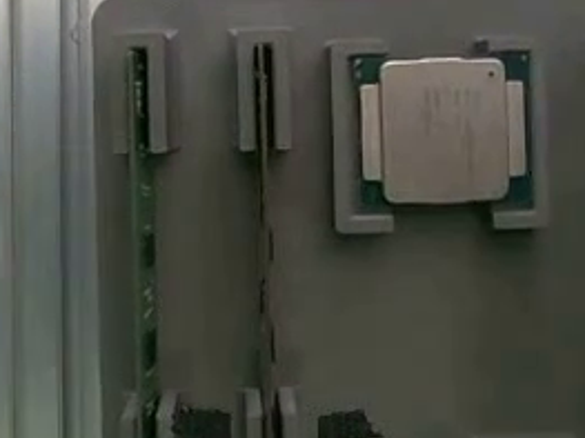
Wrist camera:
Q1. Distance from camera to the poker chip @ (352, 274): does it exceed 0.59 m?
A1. Poker chip not visible

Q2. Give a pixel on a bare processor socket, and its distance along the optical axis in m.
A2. Not visible

